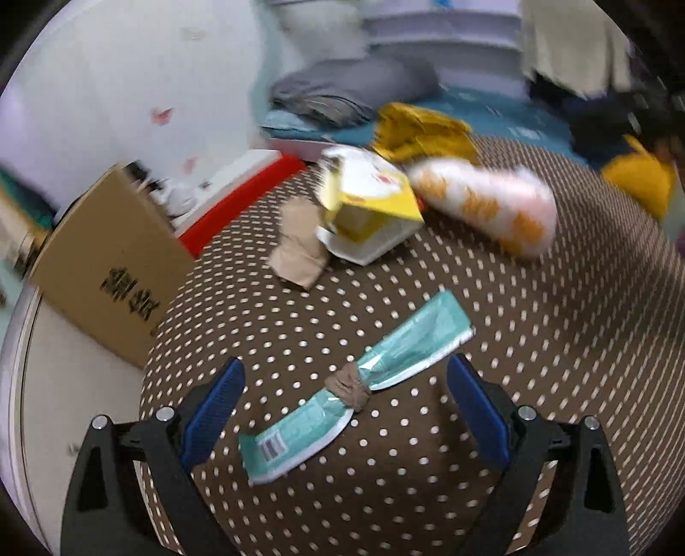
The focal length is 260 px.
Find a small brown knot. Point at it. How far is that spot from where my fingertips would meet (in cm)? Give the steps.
Where the fingertips would meet: at (344, 354), depth ≈ 13.1 cm
Small brown knot: at (348, 387), depth ≈ 12.0 cm
Forward = object depth - fingertip depth = 12.0 - 13.1 = -1.1 cm
Right of the fingertips ≈ 0.2 cm
Down from the fingertips ≈ 1.4 cm
Total distance = √(forward² + right² + down²) = √((-1.1)² + 0.2² + 1.4²) = 1.8 cm
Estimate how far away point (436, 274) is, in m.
0.166
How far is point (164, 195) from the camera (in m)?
0.954
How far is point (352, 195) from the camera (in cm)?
15.2
